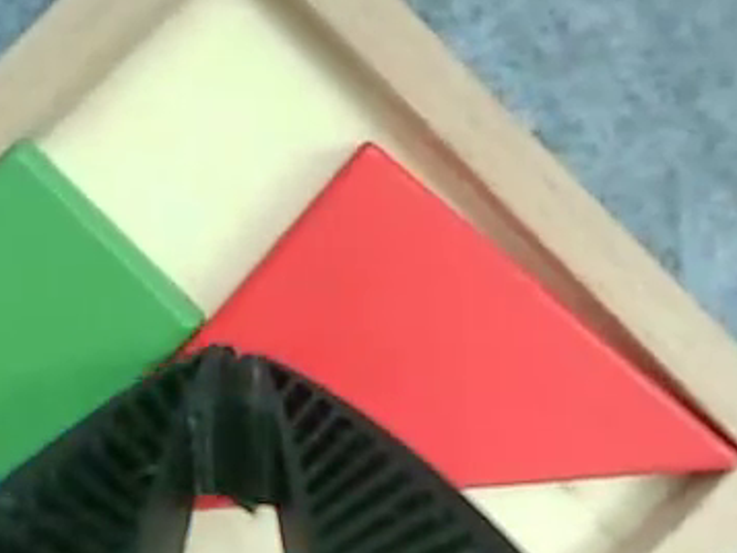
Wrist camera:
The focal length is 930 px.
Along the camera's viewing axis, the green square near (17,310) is 12.6 centimetres out.
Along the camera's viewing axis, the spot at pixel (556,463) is 13.2 centimetres out.
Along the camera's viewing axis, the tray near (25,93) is 12.4 centimetres out.
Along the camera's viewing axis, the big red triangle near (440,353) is 12.9 centimetres out.
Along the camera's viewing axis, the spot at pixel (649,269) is 13.3 centimetres out.
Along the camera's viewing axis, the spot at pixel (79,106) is 13.0 centimetres out.
